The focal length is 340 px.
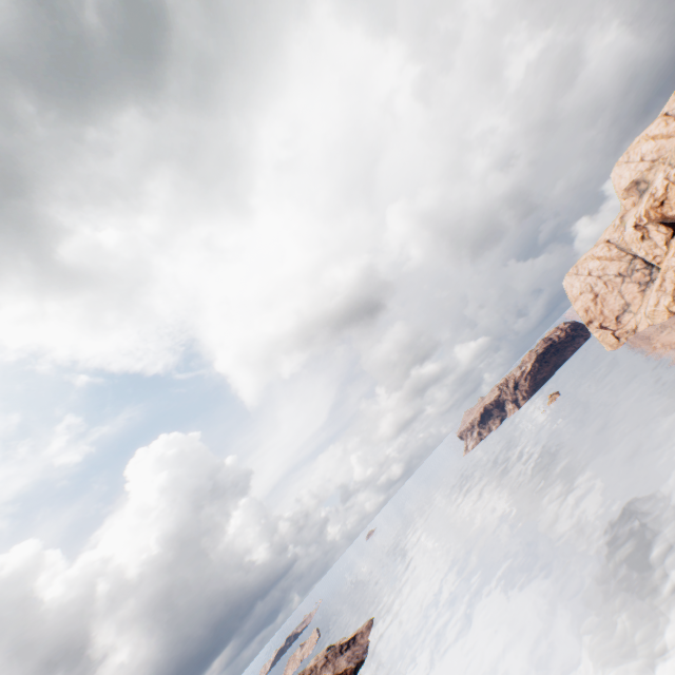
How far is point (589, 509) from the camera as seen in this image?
57562 millimetres

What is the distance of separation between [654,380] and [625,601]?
54.5 meters

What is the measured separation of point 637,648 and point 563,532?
2747 cm

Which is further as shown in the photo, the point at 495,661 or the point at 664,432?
the point at 664,432

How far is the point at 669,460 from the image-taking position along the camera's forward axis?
50.1m

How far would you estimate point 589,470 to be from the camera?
67.4 m

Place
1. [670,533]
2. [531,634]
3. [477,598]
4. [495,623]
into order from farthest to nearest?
1. [477,598]
2. [495,623]
3. [531,634]
4. [670,533]

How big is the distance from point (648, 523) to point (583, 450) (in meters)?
35.4

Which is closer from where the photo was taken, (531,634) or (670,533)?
(670,533)

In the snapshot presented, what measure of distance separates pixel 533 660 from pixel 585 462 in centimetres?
4207

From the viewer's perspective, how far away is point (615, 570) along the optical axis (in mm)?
43000

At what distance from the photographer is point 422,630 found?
7619cm

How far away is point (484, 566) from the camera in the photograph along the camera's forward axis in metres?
74.0

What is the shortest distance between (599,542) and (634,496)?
883cm

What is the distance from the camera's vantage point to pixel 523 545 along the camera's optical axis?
66812mm

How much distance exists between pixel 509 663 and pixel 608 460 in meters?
39.7

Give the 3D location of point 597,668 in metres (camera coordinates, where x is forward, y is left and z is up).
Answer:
(35.16, -27.08, -34.44)

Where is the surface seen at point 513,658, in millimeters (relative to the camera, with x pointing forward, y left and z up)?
(46281, -24081, -44040)

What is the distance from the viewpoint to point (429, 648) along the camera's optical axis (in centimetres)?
6738

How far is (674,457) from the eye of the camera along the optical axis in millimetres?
49625

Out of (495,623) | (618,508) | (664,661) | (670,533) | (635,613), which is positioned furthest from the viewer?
(495,623)

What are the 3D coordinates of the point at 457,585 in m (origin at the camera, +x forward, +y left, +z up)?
(78.31, -27.78, -57.63)
